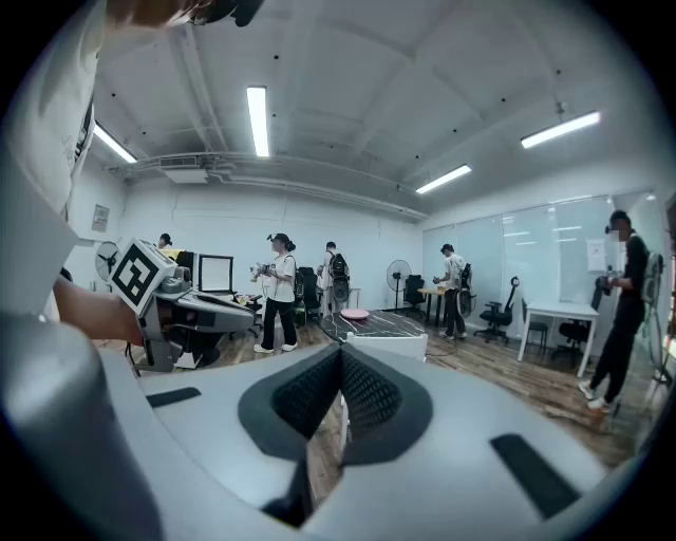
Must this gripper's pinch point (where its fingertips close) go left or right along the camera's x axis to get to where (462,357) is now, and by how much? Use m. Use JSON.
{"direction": "right", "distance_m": 1.623}

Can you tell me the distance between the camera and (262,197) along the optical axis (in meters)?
3.091

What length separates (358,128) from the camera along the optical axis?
2364mm

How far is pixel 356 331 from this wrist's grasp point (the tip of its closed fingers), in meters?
1.002

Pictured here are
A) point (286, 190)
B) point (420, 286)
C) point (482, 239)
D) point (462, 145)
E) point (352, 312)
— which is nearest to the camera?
point (352, 312)

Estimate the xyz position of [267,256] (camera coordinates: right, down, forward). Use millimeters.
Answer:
(-1524, -255, 3123)

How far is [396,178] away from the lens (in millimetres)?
3834

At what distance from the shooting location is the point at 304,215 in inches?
134.31

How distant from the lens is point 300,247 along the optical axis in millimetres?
3370

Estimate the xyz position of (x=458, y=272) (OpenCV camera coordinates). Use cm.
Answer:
(197.1, 5.9, 233.6)

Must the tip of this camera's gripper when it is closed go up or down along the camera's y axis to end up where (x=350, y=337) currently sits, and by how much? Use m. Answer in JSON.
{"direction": "down", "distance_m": 0.245}

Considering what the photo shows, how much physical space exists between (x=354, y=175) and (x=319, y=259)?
7.120 feet

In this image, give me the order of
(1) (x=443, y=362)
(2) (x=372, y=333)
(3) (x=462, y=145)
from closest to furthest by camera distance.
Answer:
(2) (x=372, y=333), (1) (x=443, y=362), (3) (x=462, y=145)

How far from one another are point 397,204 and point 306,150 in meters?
2.602

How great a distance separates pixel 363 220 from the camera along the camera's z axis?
390.4cm

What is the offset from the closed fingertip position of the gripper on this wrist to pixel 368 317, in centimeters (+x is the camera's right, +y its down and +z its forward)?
(23.6, 37.0, 122.9)

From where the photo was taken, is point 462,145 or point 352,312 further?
point 462,145

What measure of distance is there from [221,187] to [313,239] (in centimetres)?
237.3

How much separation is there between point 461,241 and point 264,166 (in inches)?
179.98

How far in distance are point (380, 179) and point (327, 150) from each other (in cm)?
133.1

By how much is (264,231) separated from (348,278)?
1993 mm

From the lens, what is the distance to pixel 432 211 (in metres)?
3.843

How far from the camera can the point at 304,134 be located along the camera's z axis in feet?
8.229

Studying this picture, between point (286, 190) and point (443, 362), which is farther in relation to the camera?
point (286, 190)

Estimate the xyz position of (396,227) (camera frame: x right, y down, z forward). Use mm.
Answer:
(1525, -1134, 4228)

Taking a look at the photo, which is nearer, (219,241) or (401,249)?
(219,241)

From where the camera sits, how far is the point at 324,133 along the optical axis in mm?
2511
